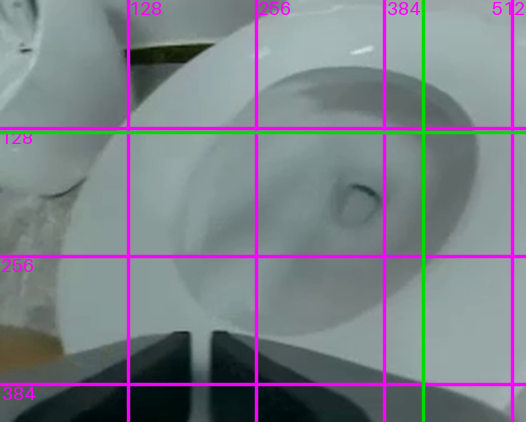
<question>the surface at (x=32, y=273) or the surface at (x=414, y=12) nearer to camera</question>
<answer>surface at (x=414, y=12)</answer>
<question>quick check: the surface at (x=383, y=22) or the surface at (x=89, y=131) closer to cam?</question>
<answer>surface at (x=383, y=22)</answer>
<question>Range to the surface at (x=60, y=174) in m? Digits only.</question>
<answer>0.817</answer>
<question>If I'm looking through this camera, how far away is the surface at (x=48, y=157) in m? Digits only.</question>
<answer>0.740</answer>
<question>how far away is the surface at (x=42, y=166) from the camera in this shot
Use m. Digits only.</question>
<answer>0.746</answer>
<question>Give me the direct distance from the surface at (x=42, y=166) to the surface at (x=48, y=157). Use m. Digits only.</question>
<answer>0.041</answer>
